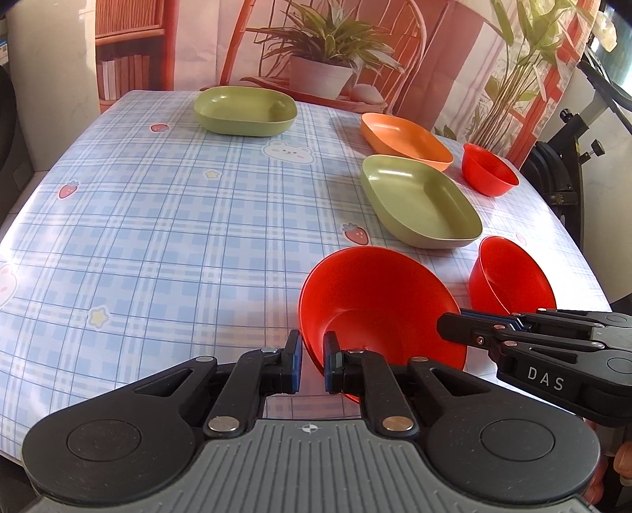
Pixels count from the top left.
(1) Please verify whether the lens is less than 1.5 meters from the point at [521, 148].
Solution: Yes.
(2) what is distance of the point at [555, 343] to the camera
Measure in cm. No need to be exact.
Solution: In this image, the depth of the point at [555, 343] is roughly 11 centimeters.
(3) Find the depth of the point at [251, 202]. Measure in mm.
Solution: The point at [251, 202] is at a depth of 291 millimeters.
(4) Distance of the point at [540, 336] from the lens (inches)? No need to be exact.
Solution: The point at [540, 336] appears at a camera distance of 5 inches.
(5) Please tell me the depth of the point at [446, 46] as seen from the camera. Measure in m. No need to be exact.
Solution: The point at [446, 46] lies at roughly 0.49 meters from the camera.
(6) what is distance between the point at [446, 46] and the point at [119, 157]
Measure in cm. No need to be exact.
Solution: Measured in 3D, the distance from the point at [446, 46] to the point at [119, 157] is 70 centimeters.
